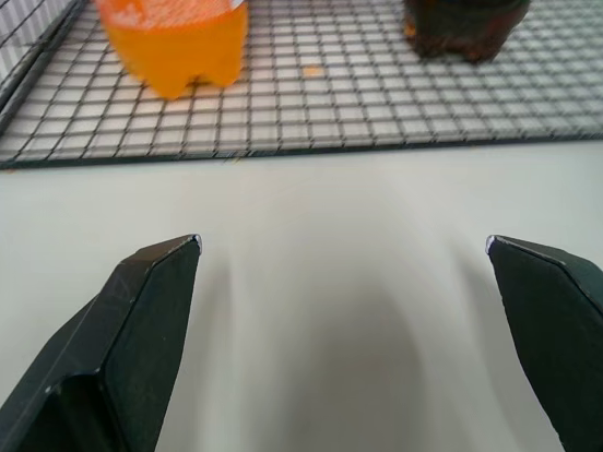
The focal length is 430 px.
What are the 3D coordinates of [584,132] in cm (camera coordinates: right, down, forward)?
(12.6, -4.2, 18.8)

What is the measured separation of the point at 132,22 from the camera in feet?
0.538

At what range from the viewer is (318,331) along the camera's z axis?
0.408 feet

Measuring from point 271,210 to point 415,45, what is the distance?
0.123 metres

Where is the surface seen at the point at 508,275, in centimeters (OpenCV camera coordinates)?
(4.6, 1.1, 9.5)

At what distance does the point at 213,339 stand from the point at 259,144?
0.093m

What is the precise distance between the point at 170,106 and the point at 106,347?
0.551 ft

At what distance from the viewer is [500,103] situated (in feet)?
0.682

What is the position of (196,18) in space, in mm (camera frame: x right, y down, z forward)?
(-41, -81, 168)

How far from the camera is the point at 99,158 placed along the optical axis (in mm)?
178

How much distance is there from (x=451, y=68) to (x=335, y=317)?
166 millimetres

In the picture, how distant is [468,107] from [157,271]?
17.8 centimetres

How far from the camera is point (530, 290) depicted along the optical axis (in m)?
0.085

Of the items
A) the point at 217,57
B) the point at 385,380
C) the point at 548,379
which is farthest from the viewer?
the point at 217,57

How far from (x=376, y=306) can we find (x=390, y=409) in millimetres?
31

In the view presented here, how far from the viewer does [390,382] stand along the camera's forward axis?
114mm

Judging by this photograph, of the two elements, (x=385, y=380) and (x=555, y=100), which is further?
(x=555, y=100)

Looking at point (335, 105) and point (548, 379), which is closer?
point (548, 379)

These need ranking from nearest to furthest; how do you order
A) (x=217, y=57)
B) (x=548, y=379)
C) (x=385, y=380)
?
(x=548, y=379), (x=385, y=380), (x=217, y=57)

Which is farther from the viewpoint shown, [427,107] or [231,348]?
[427,107]

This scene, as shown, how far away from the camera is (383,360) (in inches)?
4.65

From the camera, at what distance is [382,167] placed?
0.175 meters

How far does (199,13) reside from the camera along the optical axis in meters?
0.167
